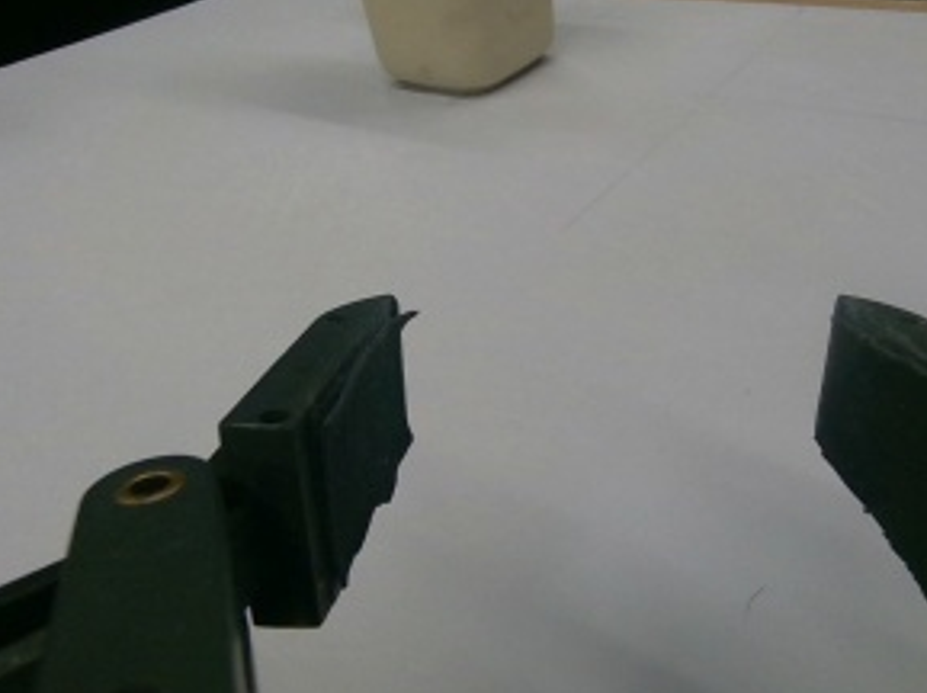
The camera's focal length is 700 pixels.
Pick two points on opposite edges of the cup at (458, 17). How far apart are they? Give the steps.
Physical size ≈ 9.7 cm
Edges: (367, 17), (553, 17)
Apparent size = 553 - 367 = 186 px
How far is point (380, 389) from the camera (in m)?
0.090
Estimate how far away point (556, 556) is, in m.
0.148
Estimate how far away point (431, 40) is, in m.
0.341
